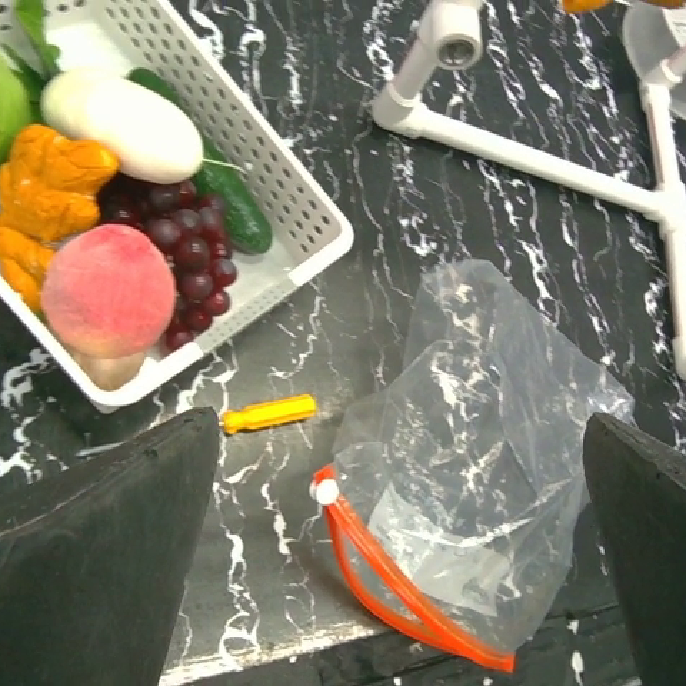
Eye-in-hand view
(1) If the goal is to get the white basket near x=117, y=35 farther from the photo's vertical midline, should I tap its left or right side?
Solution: right
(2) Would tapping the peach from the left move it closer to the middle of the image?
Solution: yes
